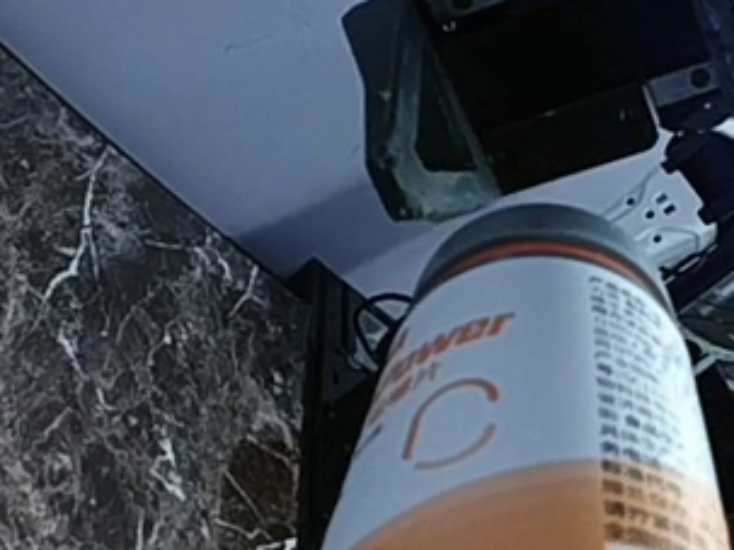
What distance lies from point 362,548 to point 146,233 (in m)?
0.592

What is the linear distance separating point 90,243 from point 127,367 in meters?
0.102

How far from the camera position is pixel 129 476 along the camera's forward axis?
483mm

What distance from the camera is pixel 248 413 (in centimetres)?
61.0

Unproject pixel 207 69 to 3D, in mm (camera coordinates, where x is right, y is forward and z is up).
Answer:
(-145, 715, 179)

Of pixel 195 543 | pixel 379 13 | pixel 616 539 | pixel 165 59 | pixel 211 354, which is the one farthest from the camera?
pixel 165 59

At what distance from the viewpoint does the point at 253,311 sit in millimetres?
699

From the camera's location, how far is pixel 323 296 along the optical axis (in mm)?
795

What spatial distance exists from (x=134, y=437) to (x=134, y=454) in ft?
0.045

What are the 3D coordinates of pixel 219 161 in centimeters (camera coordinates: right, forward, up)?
(-13.9, 76.8, 10.4)

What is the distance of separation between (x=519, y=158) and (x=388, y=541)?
173mm

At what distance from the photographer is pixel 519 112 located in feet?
0.773

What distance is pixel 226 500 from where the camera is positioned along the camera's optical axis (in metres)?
0.533

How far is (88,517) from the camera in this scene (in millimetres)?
439

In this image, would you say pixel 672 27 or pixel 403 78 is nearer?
pixel 403 78

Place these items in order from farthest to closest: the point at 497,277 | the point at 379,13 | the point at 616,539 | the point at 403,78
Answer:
the point at 379,13 → the point at 403,78 → the point at 497,277 → the point at 616,539

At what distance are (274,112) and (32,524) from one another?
44.4 centimetres

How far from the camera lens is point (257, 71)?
717 mm

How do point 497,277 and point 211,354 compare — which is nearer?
point 497,277

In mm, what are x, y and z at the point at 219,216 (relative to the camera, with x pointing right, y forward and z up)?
(-144, 803, 55)

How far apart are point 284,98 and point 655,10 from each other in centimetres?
55.1

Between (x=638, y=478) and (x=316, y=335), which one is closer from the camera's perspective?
(x=638, y=478)

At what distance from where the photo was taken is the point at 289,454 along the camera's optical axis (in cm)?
61.4
